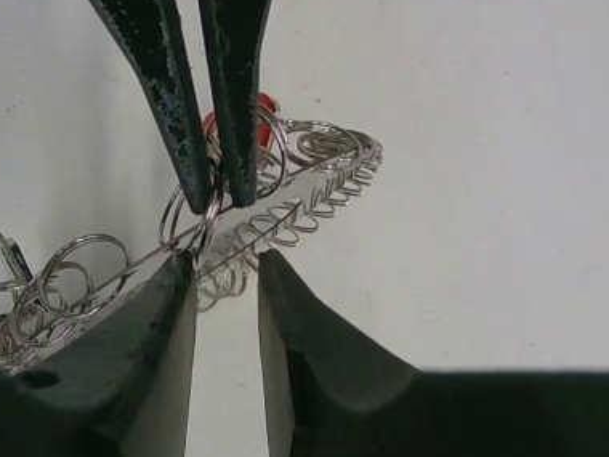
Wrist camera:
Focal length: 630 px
Prompt: How far off is the spot at pixel (257, 72) from whoever took this picture? Tell me briefly.
Response: It's 10.8 centimeters away.

Prompt: How much farther into the scene does the spot at pixel (580, 268) lie than the spot at pixel (104, 127)? Tell me briefly.
Response: 14.1 centimeters more distance.

Prompt: For the spot at pixel (340, 93) and the spot at pixel (44, 151), how much farther from the camera is the first? Tell me briefly.
Response: Around 8.3 centimeters deeper.

Prompt: the depth at the spot at pixel (375, 101)? Tell me briefly.
Response: Roughly 34.5 centimeters from the viewpoint.

Prompt: quick q: the spot at pixel (478, 48) under 63 centimeters from the cam?
Response: yes

Prompt: Please determine how far apart the spot at pixel (580, 268) and the spot at pixel (257, 72) are. Tell me briefly.
Response: My estimate is 35.2 centimeters.

